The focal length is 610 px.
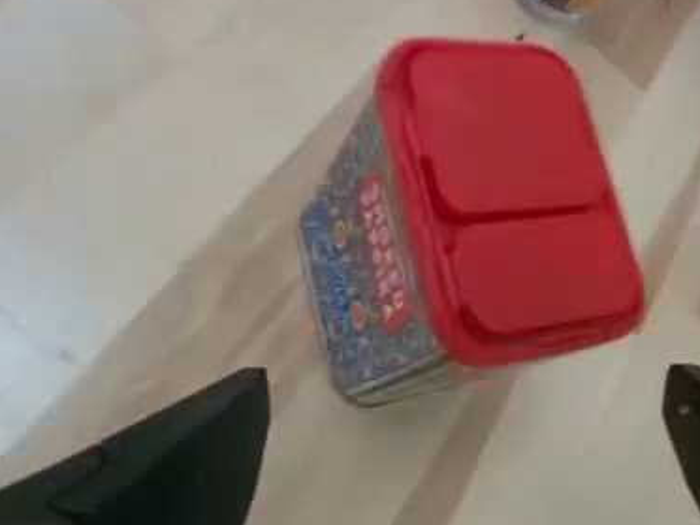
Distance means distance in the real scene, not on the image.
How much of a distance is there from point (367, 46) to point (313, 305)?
9.9 cm

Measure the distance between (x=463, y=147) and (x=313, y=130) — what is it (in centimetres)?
9.7

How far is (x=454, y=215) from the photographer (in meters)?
0.111

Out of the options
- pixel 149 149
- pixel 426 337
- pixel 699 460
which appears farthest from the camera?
pixel 149 149

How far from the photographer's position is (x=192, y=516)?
7.8 centimetres

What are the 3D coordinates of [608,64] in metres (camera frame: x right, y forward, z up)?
(0.111, 0.252, 0.085)

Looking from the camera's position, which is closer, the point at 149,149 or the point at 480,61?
the point at 480,61

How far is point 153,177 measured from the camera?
185 millimetres

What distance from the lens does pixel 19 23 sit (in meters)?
0.189

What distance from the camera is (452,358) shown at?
10.7 centimetres

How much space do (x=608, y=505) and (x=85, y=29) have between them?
0.725 feet

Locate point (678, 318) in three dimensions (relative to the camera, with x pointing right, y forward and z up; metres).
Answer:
(0.126, 0.221, -0.022)

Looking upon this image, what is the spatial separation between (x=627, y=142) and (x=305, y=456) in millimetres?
179

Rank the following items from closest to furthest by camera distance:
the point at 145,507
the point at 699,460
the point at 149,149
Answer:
the point at 145,507 < the point at 699,460 < the point at 149,149

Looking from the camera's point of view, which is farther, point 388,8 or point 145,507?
point 388,8

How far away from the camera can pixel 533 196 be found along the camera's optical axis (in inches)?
4.56

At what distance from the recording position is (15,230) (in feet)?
0.559

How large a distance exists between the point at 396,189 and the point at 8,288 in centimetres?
10.8

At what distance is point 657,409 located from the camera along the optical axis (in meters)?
0.206

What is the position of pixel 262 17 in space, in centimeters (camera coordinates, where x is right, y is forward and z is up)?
(-2.8, 21.2, 8.2)

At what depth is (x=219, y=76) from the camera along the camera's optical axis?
0.201 metres

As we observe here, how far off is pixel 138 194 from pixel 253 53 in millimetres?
62
